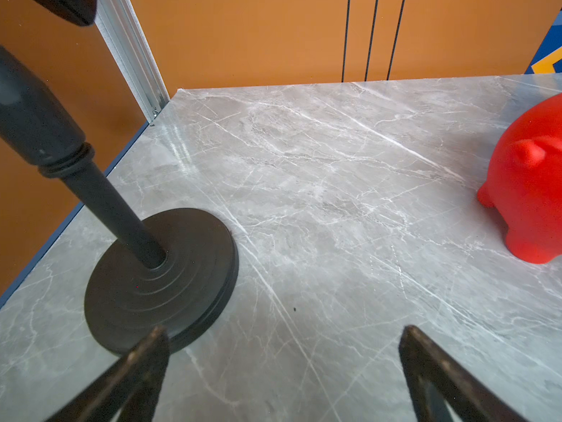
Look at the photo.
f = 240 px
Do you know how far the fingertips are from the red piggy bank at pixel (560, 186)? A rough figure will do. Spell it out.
Seventeen centimetres.
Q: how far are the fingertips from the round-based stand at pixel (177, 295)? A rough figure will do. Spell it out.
Ten centimetres.
